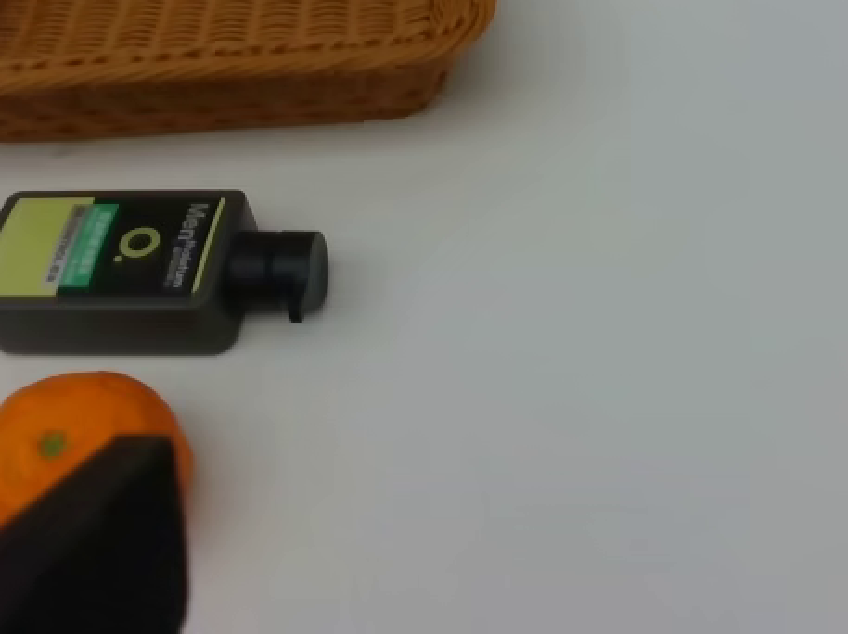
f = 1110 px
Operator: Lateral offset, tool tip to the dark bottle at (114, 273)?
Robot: Left by 0.155 m
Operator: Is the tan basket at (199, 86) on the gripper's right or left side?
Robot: Left
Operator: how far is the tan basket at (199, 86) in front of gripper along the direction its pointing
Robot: About 0.382 m
